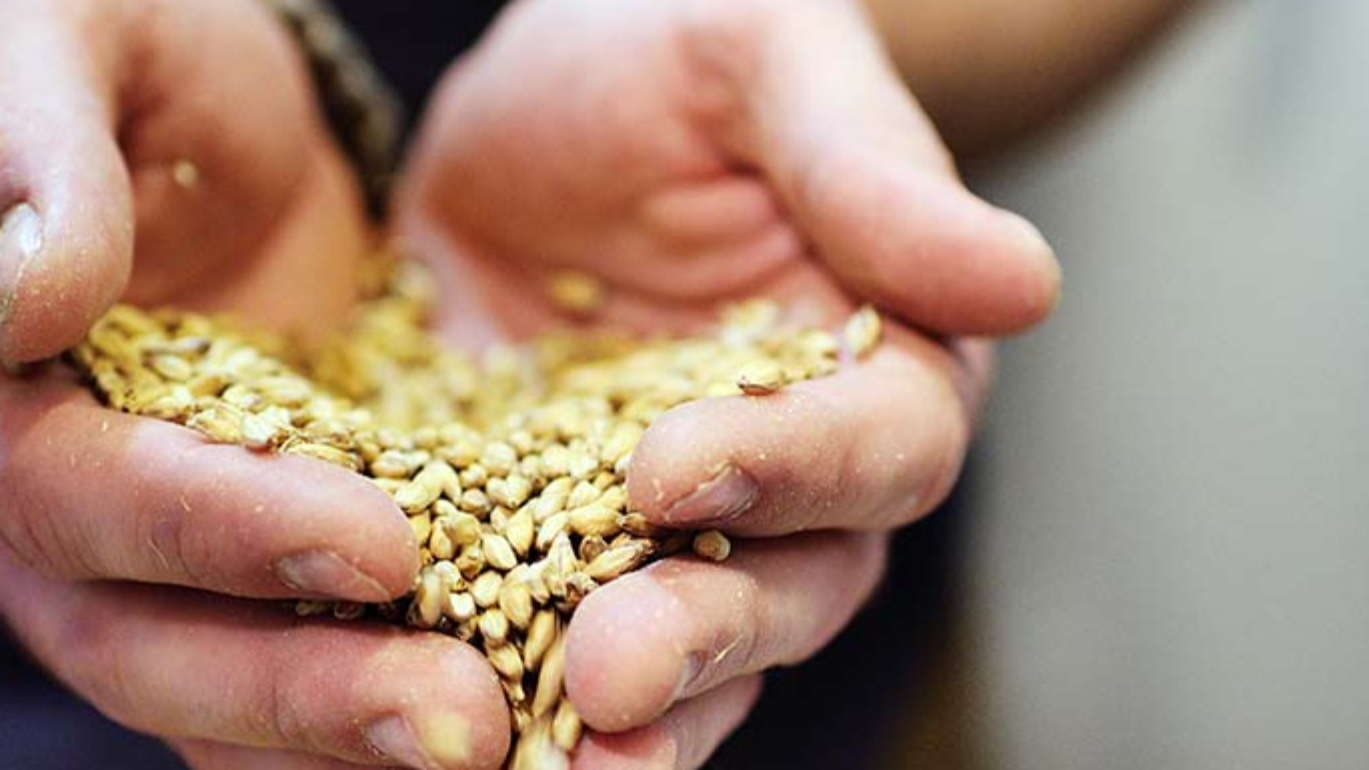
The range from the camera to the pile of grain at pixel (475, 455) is 35.5 centimeters.
